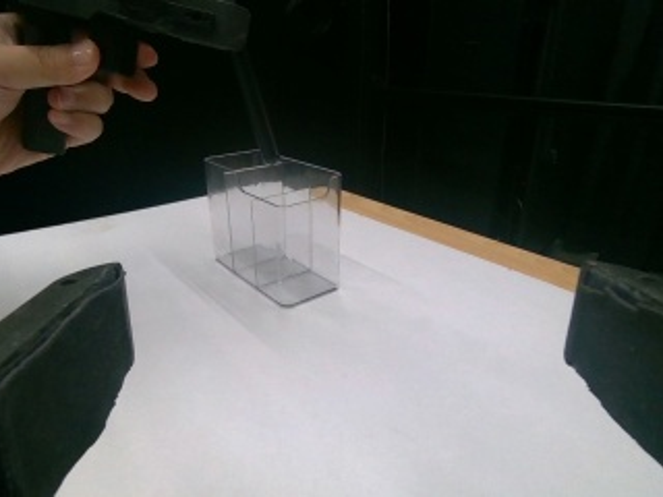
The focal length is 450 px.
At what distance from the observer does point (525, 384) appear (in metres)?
0.29

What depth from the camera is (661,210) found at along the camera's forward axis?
1798 mm

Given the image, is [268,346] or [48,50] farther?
[268,346]

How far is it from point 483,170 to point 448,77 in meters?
0.33

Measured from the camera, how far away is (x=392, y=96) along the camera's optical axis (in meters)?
1.47

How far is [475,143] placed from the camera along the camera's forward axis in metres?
1.52

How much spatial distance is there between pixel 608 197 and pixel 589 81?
1.554 feet

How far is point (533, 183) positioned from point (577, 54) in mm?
585

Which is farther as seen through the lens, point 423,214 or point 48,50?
point 423,214

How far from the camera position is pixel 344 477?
0.718 feet

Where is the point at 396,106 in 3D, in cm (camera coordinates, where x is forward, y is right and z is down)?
(155.7, 22.1, -48.6)

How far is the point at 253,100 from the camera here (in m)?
0.28

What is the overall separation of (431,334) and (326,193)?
0.13 meters

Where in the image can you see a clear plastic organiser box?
(276, 226)

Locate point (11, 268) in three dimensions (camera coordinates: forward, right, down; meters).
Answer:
(0.416, -0.310, 0.019)

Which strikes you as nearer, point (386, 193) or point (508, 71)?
point (508, 71)

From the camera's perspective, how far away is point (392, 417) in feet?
0.84

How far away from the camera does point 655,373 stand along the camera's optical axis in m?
0.07
